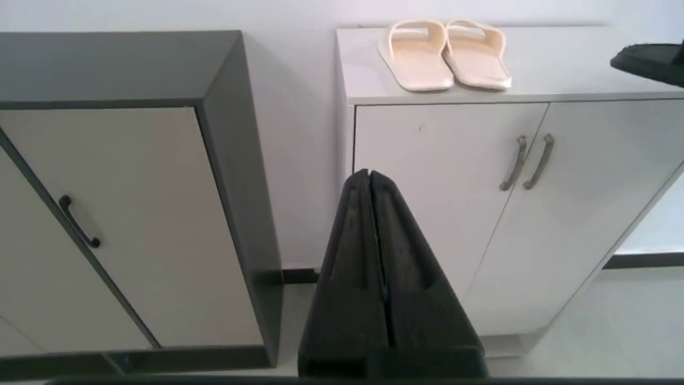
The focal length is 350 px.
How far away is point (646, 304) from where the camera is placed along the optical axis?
106.6 cm

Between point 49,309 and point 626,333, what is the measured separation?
1472 millimetres

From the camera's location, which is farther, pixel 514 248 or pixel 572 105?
pixel 514 248

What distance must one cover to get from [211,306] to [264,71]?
523 mm

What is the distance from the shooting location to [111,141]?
0.474m

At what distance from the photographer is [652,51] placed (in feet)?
1.213

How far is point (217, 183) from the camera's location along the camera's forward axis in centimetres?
53.7

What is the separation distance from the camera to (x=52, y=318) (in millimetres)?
741

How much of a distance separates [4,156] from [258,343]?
61.5 cm

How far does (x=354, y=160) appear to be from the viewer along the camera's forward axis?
509 millimetres

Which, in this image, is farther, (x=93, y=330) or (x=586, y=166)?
(x=93, y=330)

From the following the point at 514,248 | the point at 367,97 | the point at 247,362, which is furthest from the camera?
the point at 247,362

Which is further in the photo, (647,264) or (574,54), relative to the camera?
(647,264)

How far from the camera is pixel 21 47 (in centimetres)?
61.3

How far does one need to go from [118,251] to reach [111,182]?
0.531ft

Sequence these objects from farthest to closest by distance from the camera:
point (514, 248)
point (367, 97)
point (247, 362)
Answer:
point (247, 362) → point (514, 248) → point (367, 97)

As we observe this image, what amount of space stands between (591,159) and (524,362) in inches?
26.54

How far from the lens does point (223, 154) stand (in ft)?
1.784

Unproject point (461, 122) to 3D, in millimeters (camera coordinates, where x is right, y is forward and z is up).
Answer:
(162, 474, 103)

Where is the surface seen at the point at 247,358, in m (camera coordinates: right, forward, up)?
(-0.260, 0.954, -0.441)

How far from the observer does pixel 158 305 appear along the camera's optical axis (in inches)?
28.61

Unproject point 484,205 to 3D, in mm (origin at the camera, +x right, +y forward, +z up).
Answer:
(235, 575, -13)

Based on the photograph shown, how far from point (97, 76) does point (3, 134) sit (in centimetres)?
13.9
